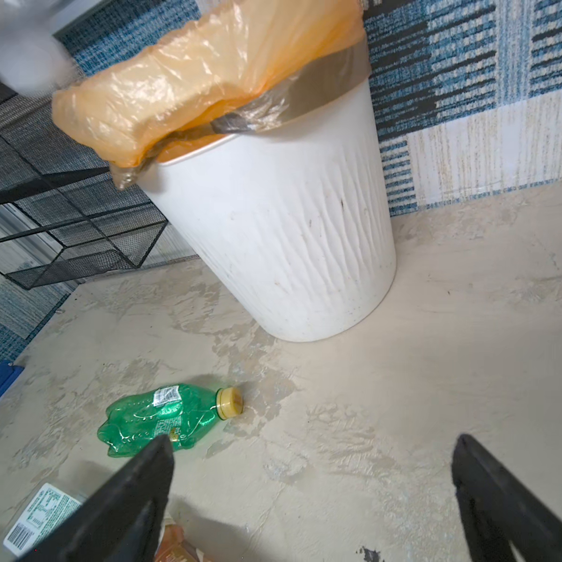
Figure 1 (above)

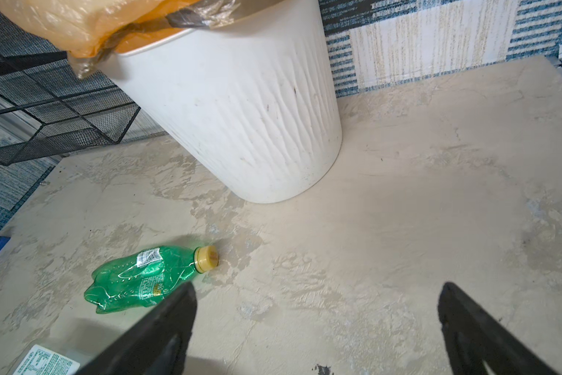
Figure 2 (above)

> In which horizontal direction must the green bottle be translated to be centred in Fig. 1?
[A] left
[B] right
[B] right
